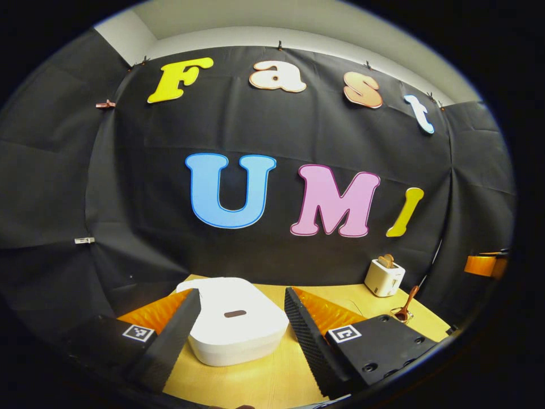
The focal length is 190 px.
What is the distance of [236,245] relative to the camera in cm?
69.8

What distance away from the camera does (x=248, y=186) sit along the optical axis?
646mm

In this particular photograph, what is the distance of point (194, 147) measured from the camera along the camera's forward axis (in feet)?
1.977

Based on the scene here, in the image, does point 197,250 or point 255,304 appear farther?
point 197,250

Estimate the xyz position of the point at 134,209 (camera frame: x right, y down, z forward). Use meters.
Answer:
(-0.598, 0.019, 0.628)

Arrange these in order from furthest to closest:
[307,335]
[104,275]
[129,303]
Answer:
[129,303]
[104,275]
[307,335]

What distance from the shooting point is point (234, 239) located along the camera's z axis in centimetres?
69.1

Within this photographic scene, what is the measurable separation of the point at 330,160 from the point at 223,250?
58.0cm

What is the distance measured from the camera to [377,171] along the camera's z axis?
0.649 metres

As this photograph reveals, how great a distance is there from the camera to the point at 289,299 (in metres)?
0.129

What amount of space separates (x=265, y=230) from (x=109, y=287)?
2.576ft

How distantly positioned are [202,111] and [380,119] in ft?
2.397

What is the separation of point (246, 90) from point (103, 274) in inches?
42.38

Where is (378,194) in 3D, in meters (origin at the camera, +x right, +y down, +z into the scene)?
(0.445, -0.050, 0.669)

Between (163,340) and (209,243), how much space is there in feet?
2.226

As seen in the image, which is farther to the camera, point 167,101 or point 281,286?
point 281,286

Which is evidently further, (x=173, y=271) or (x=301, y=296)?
(x=173, y=271)

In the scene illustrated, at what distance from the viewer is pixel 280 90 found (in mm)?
580

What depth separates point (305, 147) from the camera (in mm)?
629

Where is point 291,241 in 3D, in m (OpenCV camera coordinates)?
(0.078, 0.163, 0.707)

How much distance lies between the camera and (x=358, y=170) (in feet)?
2.133

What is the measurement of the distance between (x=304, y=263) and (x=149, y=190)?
74.6cm

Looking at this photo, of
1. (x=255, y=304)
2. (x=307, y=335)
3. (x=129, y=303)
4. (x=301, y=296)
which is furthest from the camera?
(x=129, y=303)
